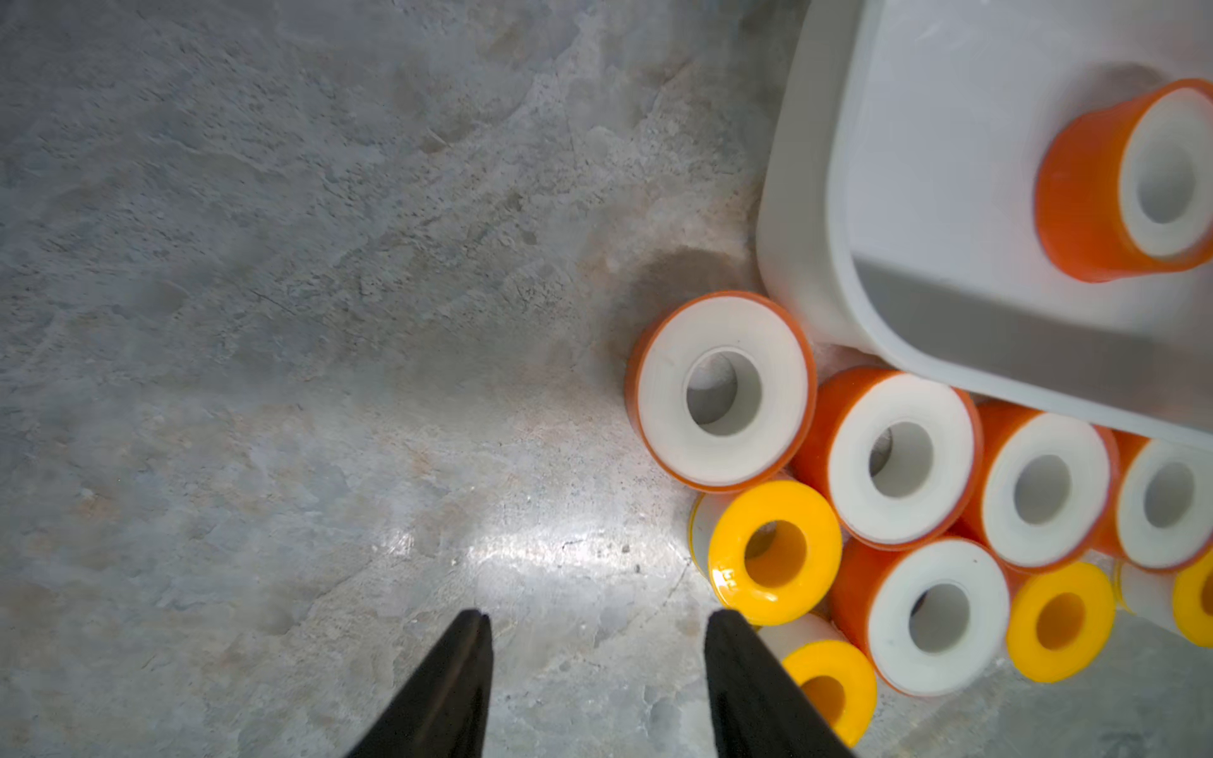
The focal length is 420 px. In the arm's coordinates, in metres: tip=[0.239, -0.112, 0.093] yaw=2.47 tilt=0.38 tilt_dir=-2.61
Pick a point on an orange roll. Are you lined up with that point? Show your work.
Orange roll: pixel (1050, 472)
Where the gripper would land: (569, 485)
Error right in the image ~ 0.221 m
Error up in the image ~ 0.000 m
Image right, in the arm's axes = (cos(yaw), sin(yaw)) = (cos(2.47), sin(2.47)) = (-0.783, 0.622)
Image up, in the arm's axes = (-sin(yaw), cos(yaw)) = (-0.622, -0.783)
Move = error right * image right + error up * image up = 0.221 * (-0.783, 0.622) + 0.000 * (-0.622, -0.783) = (-0.173, 0.137) m
New position = tip + move = (0.239, -0.112) + (-0.173, 0.137) = (0.066, 0.025) m
Distance to move = sqrt((-0.173)**2 + 0.137**2) = 0.221 m
Lined up (within 0.02 m)? 0.221 >= 0.02, so no
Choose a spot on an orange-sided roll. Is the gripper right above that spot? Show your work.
Orange-sided roll: pixel (899, 506)
Where the gripper would land: (569, 485)
Error right in the image ~ 0.142 m
Error up in the image ~ -0.010 m
Image right, in the arm's axes = (cos(yaw), sin(yaw)) = (cos(2.47), sin(2.47)) = (-0.783, 0.622)
Image up, in the arm's axes = (-sin(yaw), cos(yaw)) = (-0.622, -0.783)
Move = error right * image right + error up * image up = 0.142 * (-0.783, 0.622) + (-0.010) * (-0.622, -0.783) = (-0.105, 0.096) m
New position = tip + move = (0.239, -0.112) + (-0.105, 0.096) = (0.134, -0.016) m
Distance to move = sqrt((-0.105)**2 + 0.096**2) = 0.142 m
Lined up (within 0.02 m)? 0.142 >= 0.02, so no
